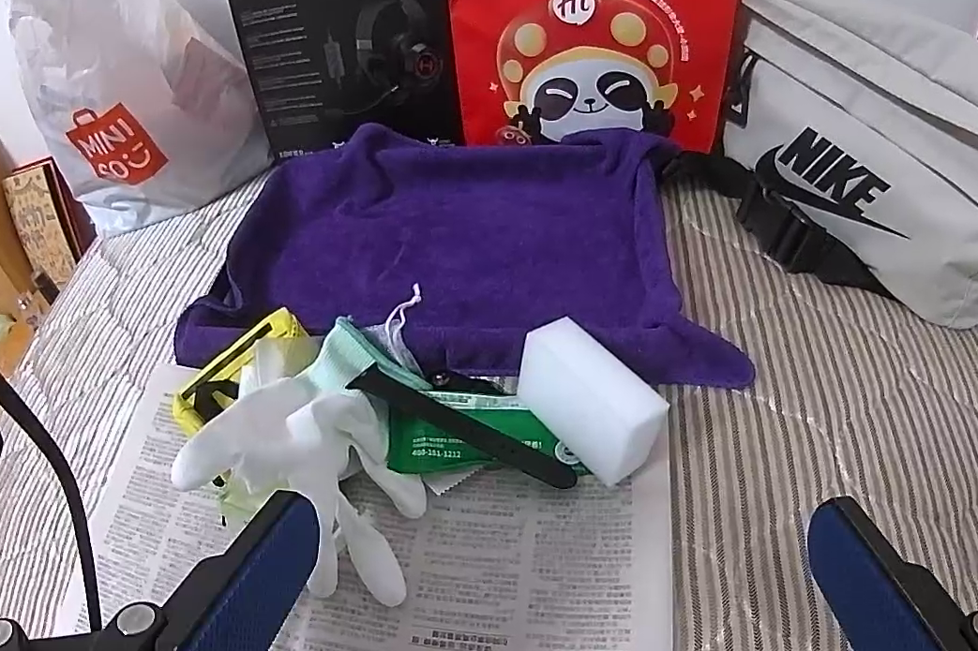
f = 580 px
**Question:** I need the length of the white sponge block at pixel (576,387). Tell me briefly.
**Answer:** I'd say 0.089 meters.

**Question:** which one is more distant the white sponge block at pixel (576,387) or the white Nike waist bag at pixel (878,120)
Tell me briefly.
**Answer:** Looks like the white Nike waist bag.

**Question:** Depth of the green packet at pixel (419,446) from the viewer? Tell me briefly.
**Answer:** Approximately 0.305 meters.

